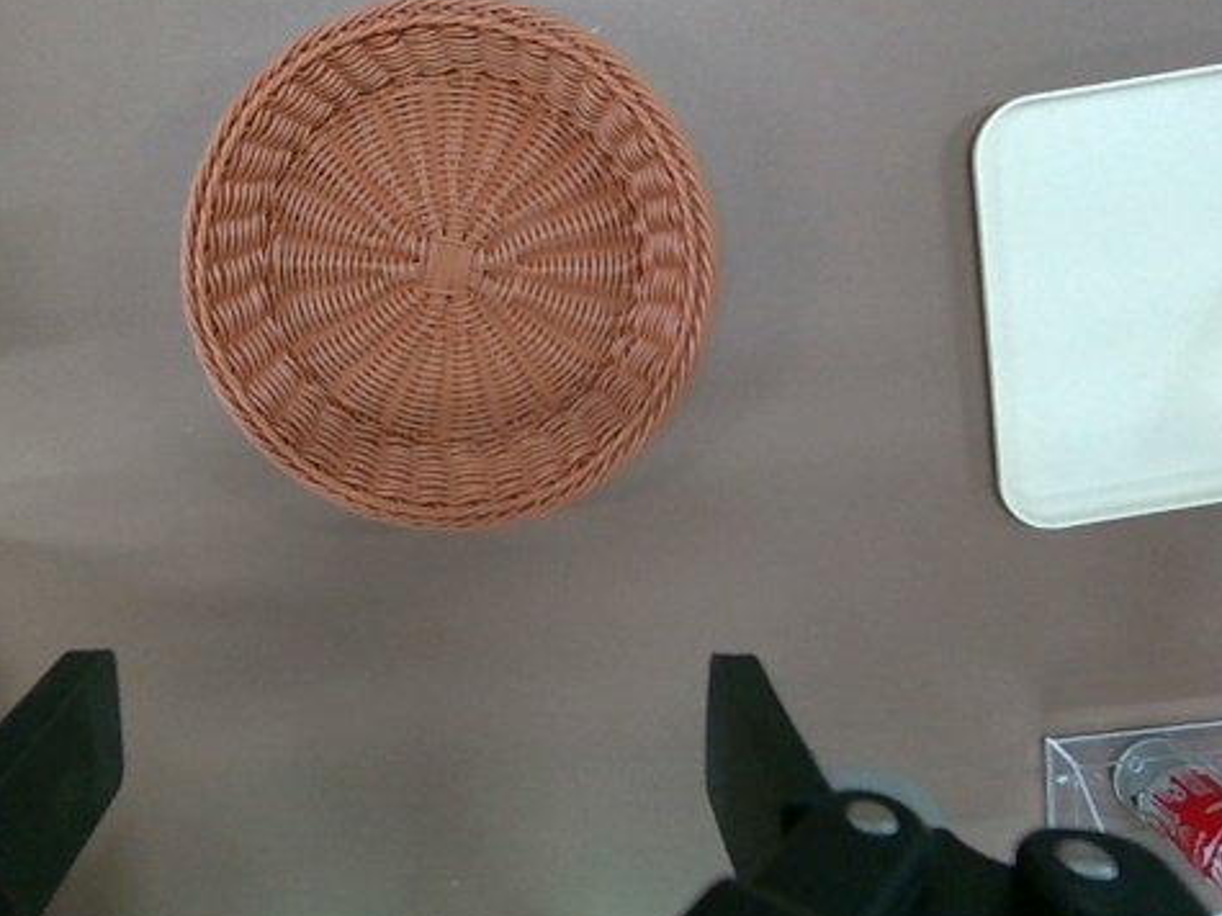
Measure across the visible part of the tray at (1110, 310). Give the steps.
Real size ≈ 26.5 cm
Edge pixels: (1138, 78), (1172, 507)
Size in the image = √((1172 - 1138)² + (507 - 78)²) = 430 px
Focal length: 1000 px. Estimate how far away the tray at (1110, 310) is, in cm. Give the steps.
Depth = focal length × real size / size in the image = 1000 × 26.5 / 430 = 61.6 cm
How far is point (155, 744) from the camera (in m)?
0.657
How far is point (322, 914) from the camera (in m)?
0.679
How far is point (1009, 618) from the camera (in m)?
0.638
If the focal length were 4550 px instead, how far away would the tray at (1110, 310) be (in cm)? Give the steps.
Depth = focal length × real size / size in the image = 4550 × 26.5 / 430 = 280.4 cm
